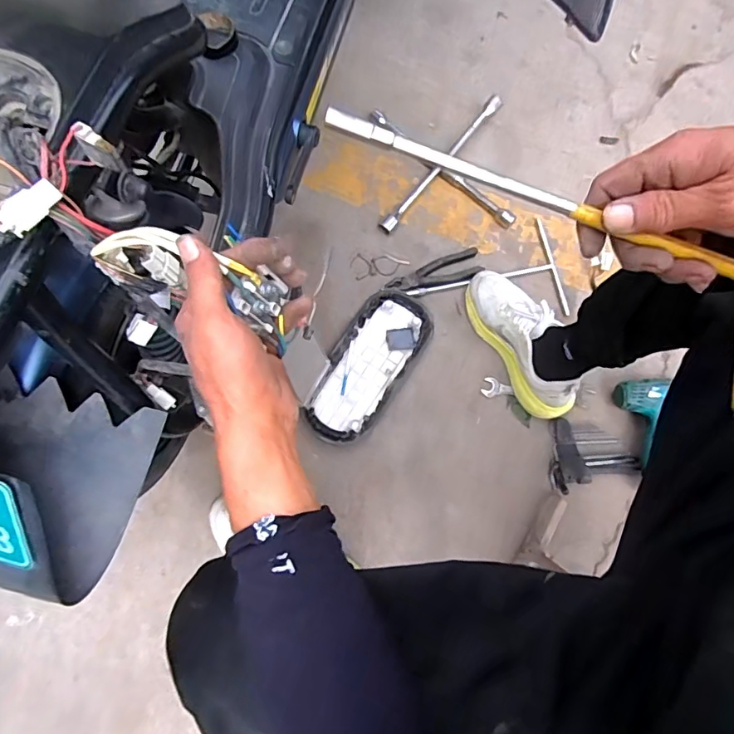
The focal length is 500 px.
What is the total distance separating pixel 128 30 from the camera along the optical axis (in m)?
0.38

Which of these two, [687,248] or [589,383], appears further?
[589,383]

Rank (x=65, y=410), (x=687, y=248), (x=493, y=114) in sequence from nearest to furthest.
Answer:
1. (x=687, y=248)
2. (x=65, y=410)
3. (x=493, y=114)

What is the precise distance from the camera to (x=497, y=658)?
386 millimetres

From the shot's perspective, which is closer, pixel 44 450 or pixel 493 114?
pixel 44 450

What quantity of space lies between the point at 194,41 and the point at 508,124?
2.349 feet

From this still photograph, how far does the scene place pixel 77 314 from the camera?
46.0 cm

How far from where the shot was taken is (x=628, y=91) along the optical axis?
1.02m

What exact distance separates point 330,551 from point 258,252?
0.20 meters

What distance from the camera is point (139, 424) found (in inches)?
17.03

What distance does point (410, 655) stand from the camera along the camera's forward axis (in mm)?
318

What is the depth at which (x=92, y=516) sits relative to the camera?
18.26 inches

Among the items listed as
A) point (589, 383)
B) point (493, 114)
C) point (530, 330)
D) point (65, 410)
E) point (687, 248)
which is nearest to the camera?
point (687, 248)

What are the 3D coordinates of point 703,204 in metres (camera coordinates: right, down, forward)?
(0.180, -0.087, 0.269)

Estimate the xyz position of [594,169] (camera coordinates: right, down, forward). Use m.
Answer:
(0.442, -0.384, 0.979)

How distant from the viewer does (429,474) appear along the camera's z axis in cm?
83.6

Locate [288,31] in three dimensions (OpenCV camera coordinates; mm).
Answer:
(-95, -406, 609)

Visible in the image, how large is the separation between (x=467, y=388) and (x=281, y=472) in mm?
606

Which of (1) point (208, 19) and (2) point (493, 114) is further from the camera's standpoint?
(2) point (493, 114)

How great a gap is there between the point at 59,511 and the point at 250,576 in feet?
0.86

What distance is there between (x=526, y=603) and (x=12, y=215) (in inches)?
18.67

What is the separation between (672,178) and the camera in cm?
28.0

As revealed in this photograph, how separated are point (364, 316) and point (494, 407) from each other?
0.27m
